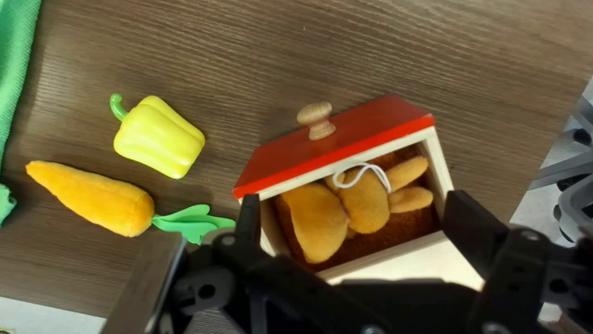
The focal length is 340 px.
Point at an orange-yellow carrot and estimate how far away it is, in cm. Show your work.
Location: (112, 203)
Edge pixels: (26, 169), (151, 219)
Size in pixels = √((151 - 26)² + (219 - 169)²) = 135 px
Actual size ≈ 11.0 cm
Depth = focal length × actual size / size in pixels = 340 × 11.0 / 135 = 27.7 cm
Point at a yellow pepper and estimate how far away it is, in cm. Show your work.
Location: (157, 140)
Edge pixels: (115, 115), (199, 152)
Size in pixels = √((199 - 115)² + (152 - 115)²) = 92 px
Actual size ≈ 6.7 cm
Depth = focal length × actual size / size in pixels = 340 × 6.7 / 92 = 24.8 cm
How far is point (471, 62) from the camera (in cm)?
25.7
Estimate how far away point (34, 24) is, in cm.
25.8
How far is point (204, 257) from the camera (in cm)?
11.5
